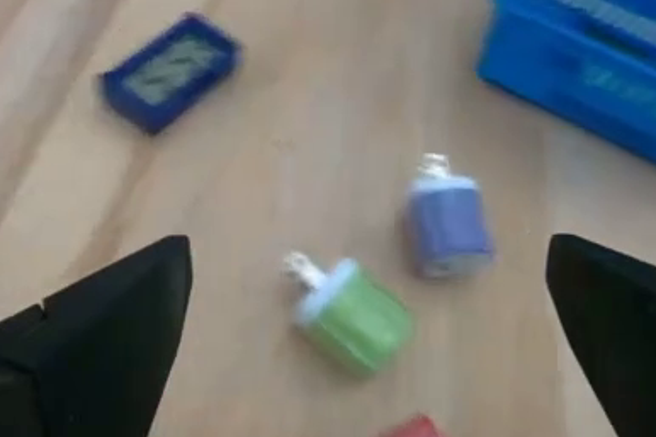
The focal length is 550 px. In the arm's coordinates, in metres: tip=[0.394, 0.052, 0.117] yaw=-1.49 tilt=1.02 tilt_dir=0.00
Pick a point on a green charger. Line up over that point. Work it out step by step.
Green charger: at (352, 318)
Going straight down, the gripper lands at: (300, 404)
Error right in the image ~ 0.014 m
Error up in the image ~ 0.021 m
Image right, in the arm's axes = (cos(yaw), sin(yaw)) = (cos(-1.49), sin(-1.49)) = (0.081, -0.997)
Image up, in the arm's axes = (-sin(yaw), cos(yaw)) = (0.997, 0.081)
Move = error right * image right + error up * image up = 0.014 * (0.081, -0.997) + 0.021 * (0.997, 0.081) = (0.022, -0.012) m
New position = tip + move = (0.394, 0.052) + (0.022, -0.012) = (0.416, 0.040) m
Length of the move = sqrt(0.022**2 + (-0.012)**2) = 0.025 m
Lined up to begin with (within 0.02 m)? 0.025 >= 0.02, so no
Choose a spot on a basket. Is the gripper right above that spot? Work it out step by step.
Basket: at (646, 46)
Going straight down, the gripper lands at: (300, 404)
Error right in the image ~ 0.206 m
Error up in the image ~ 0.209 m
Image right, in the arm's axes = (cos(yaw), sin(yaw)) = (cos(-1.49), sin(-1.49)) = (0.081, -0.997)
Image up, in the arm's axes = (-sin(yaw), cos(yaw)) = (0.997, 0.081)
Move = error right * image right + error up * image up = 0.206 * (0.081, -0.997) + 0.209 * (0.997, 0.081) = (0.225, -0.188) m
New position = tip + move = (0.394, 0.052) + (0.225, -0.188) = (0.619, -0.136) m
Length of the move = sqrt(0.225**2 + (-0.188)**2) = 0.293 m
Lined up (within 0.02 m)? 0.293 >= 0.02, so no
